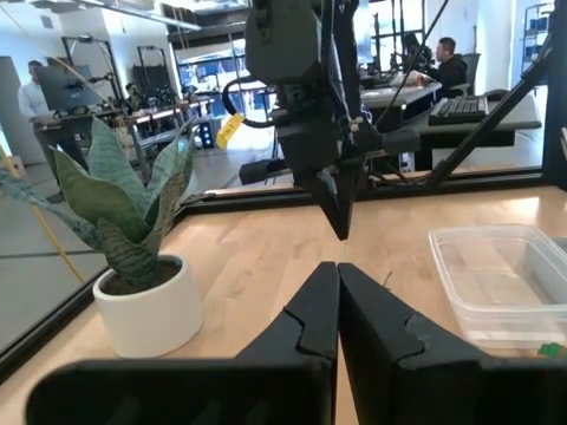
Prompt: I'd like the distance from the camera to pixel (317, 308). In centimeters, please. Digits only.
Response: 7.6

Prompt: How do pixel (541, 312) and pixel (157, 38) compare, which is closer to the camera?
Response: pixel (541, 312)

Prompt: Depth-wise, pixel (395, 350) or pixel (86, 39): which comes first?
Response: pixel (395, 350)

Prompt: Measure the straight-line distance from pixel (395, 350) to pixel (441, 211). In centimeters, please. Digits only.
Response: 62.6

Prompt: distance from camera to pixel (441, 211)? In centimeters, please. Digits only.
Response: 63.4

Prompt: Say whether pixel (164, 100) is located less than 300 cm from the camera that shot this. Return a boolean.
Response: false

